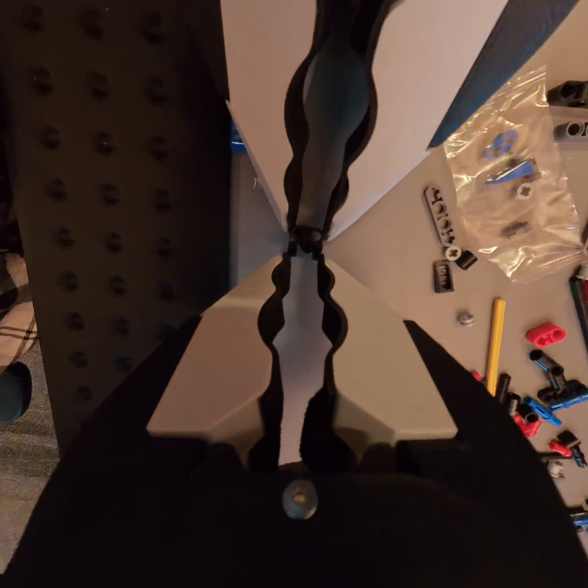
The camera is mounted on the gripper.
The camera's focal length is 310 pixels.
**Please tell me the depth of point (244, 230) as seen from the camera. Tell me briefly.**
Point (244, 230) has a depth from the camera of 16.0cm.

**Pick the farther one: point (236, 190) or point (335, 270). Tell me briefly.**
Of point (236, 190) and point (335, 270), the one farther from the camera is point (236, 190).

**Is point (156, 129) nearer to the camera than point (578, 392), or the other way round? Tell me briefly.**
Looking at point (578, 392) and point (156, 129), the camera sits closer to point (156, 129).

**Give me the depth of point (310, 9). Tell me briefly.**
From where the picture was taken, point (310, 9) is about 7.2cm away.

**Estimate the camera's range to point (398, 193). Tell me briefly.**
Point (398, 193) has a depth from the camera of 14.8cm.

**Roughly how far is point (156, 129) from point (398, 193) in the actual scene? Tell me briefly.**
The vector from point (156, 129) to point (398, 193) has a length of 11.3cm.

